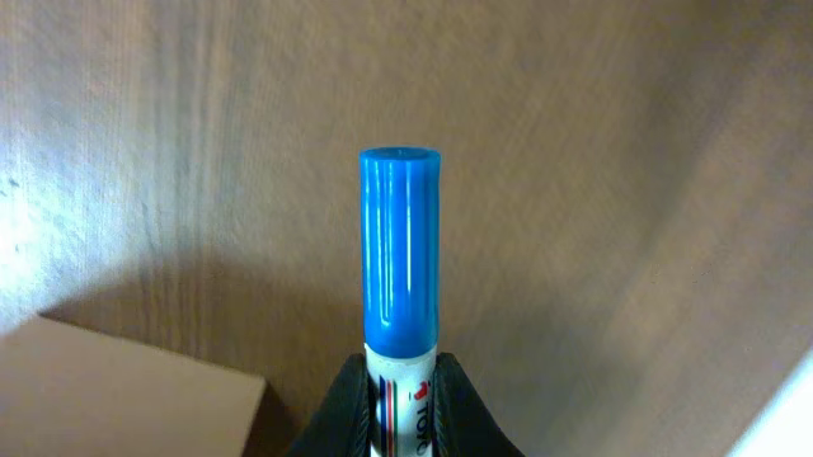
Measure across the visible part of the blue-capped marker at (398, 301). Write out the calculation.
Real span ≈ 1.4 cm
Edges: (363, 301), (437, 301)
Span in pixels = 437 − 363 = 74 px
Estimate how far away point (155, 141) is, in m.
0.20
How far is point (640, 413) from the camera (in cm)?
28.5
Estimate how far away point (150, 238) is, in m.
0.22
